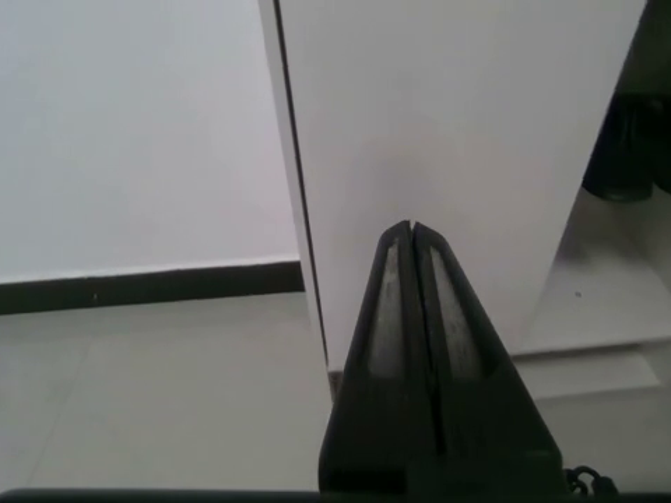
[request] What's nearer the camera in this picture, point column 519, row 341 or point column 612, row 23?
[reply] Point column 612, row 23, it seems.
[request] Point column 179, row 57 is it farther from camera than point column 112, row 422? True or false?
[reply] false
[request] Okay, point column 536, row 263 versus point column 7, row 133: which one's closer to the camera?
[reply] It looks like point column 536, row 263 is nearer.
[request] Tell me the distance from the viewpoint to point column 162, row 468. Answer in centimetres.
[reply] Close to 54.7 cm.
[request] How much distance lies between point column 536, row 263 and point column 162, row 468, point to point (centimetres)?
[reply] About 47.5 cm apart.
